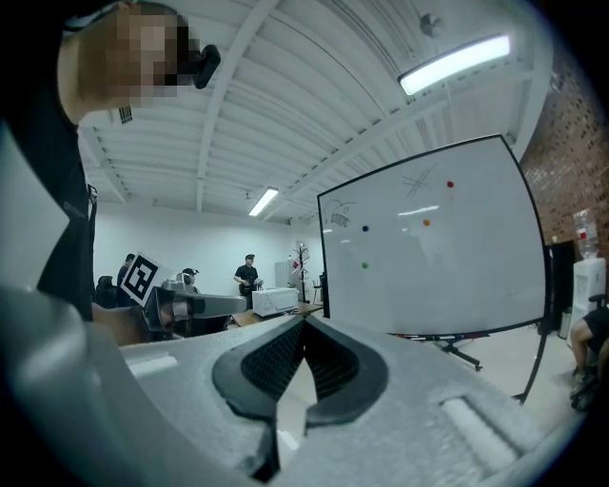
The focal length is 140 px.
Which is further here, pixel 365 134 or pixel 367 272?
pixel 365 134

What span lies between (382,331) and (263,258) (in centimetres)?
357.8

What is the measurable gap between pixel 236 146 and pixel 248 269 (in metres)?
2.007

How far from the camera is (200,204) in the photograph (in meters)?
2.851

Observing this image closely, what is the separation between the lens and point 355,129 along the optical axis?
5.288 feet

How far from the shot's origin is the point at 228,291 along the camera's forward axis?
312.0cm

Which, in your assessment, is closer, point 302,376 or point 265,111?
point 302,376

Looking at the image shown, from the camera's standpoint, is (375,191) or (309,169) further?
(309,169)

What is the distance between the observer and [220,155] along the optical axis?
1.857 meters

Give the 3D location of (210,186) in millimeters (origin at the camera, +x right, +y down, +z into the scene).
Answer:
(-1921, -1152, 2521)

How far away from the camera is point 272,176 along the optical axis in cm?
255.6

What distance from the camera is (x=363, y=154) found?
2.059 meters

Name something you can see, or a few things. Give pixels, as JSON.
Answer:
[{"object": "board", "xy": [448, 285]}]

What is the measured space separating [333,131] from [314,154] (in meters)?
0.497

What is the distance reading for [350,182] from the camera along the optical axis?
843mm

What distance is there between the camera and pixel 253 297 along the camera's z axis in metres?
1.539

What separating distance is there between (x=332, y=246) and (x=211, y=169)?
255.5 cm

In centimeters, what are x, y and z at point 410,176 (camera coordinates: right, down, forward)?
(54.4, -34.7, 60.9)
